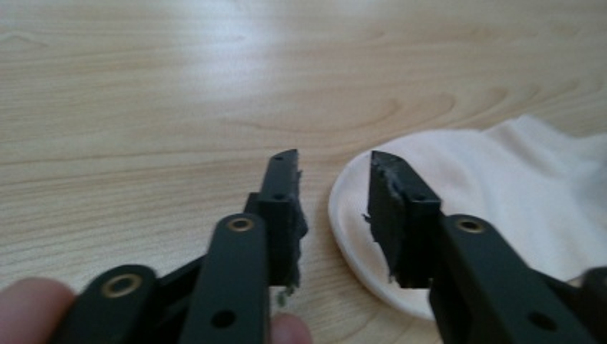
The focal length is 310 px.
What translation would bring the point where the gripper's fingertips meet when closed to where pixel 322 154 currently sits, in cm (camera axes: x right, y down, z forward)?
(-0.1, -1.6, 3.4)

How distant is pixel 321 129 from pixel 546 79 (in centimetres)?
21.6

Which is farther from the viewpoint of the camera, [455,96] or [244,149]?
[455,96]

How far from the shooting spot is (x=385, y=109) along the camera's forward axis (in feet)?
0.579

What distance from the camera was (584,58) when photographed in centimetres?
29.4

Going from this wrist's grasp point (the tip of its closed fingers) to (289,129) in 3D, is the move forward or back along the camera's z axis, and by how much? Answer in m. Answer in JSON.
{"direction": "forward", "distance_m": 0.036}

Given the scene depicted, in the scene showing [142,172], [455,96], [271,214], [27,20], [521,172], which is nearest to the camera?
[271,214]

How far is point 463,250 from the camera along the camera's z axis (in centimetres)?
6.3

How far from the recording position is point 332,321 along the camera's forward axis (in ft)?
0.355

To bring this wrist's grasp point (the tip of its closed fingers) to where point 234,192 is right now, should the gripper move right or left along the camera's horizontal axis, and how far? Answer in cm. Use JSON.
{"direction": "left", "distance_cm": 3.7}

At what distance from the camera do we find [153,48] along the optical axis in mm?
155

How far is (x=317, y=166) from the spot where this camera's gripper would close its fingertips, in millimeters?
30

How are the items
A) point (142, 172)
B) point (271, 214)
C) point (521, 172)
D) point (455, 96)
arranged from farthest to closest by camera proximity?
point (455, 96) → point (521, 172) → point (142, 172) → point (271, 214)

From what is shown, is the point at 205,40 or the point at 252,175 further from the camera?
the point at 205,40

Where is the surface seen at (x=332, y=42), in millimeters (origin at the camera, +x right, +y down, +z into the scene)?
(19, -83, 198)

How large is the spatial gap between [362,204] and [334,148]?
4.0cm

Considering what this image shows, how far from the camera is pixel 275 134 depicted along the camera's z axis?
146 millimetres

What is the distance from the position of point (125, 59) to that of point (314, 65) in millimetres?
97

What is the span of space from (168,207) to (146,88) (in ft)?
0.201

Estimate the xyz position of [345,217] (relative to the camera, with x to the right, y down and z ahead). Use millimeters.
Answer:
(17, 18, 123)

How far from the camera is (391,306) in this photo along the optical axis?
116mm

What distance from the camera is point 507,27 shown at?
28.4 cm

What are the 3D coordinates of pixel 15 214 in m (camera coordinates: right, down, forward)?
(-0.094, 0.014, 0.100)

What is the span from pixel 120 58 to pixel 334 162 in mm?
112

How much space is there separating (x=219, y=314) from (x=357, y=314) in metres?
0.075

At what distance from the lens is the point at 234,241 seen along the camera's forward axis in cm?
6.7

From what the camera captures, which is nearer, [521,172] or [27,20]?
[27,20]
